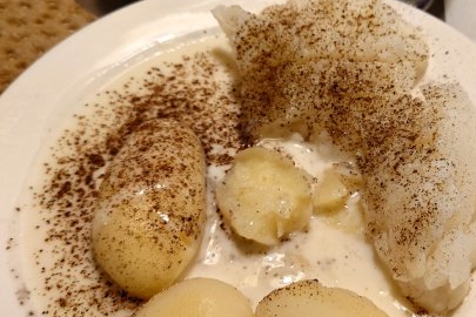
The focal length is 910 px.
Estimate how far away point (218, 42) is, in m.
0.443
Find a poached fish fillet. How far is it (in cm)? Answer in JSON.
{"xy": [376, 128], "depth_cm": 38.8}
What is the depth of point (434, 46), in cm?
42.4
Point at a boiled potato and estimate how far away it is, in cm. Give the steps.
Location: (151, 208)
Edges: (132, 292), (172, 121)
Size in the image = √((172 − 132)² + (292 − 121)²) = 176 px
Physical size ≈ 7.0 cm
Depth = focal length × physical size ÷ size in the image = 910 × 7.0 ÷ 176 = 36.2 cm
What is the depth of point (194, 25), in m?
0.443
